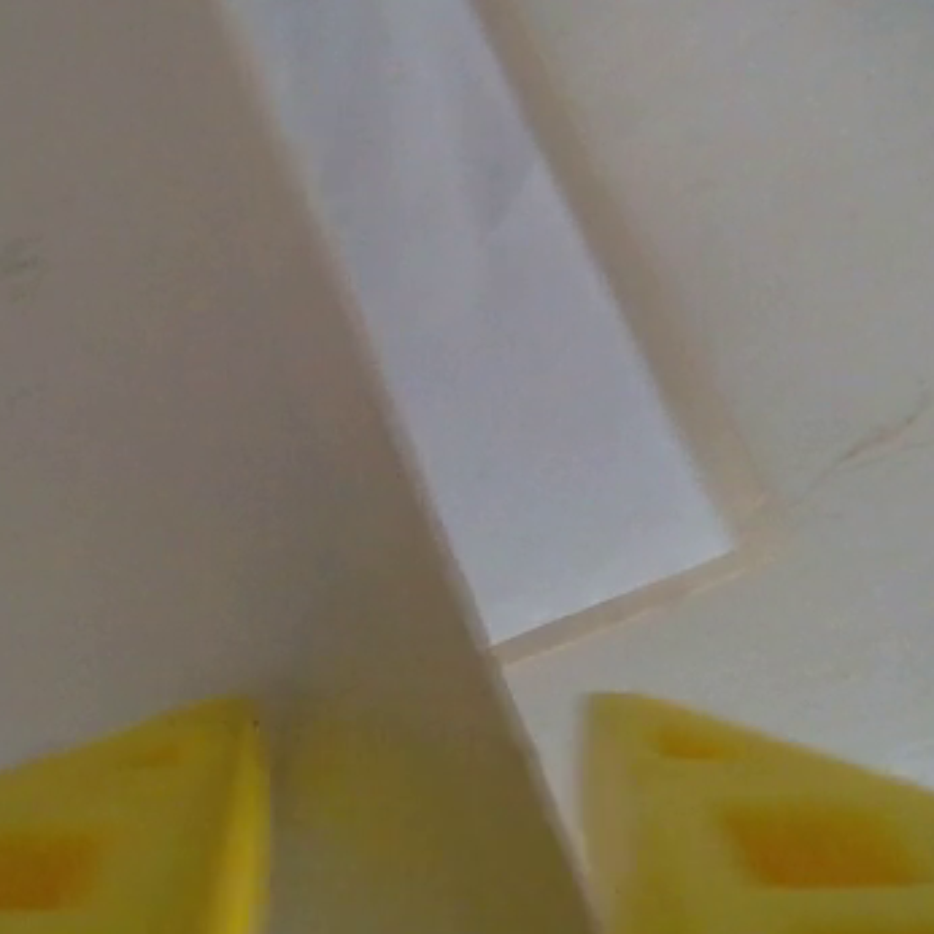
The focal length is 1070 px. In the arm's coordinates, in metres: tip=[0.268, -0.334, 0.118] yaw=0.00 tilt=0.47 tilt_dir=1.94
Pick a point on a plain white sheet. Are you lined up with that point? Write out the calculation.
Plain white sheet: at (468, 327)
Where the gripper would land: (516, 537)
Gap right in the image ~ -0.008 m
Gap up in the image ~ 0.038 m
Image right, in the arm's axes = (cos(yaw), sin(yaw)) = (cos(0.00), sin(0.00)) = (1.000, 0.000)
Image up, in the arm's axes = (-sin(yaw), cos(yaw)) = (0.000, 1.000)
Move = gap right * image right + gap up * image up = -0.008 * (1.000, 0.000) + 0.038 * (0.000, 1.000) = (-0.008, 0.038) m
New position = tip + move = (0.268, -0.334) + (-0.008, 0.038) = (0.260, -0.296) m
Length of the move = sqrt((-0.008)**2 + 0.038**2) = 0.039 m
Lined up (within 0.02 m)? 0.039 >= 0.02, so no
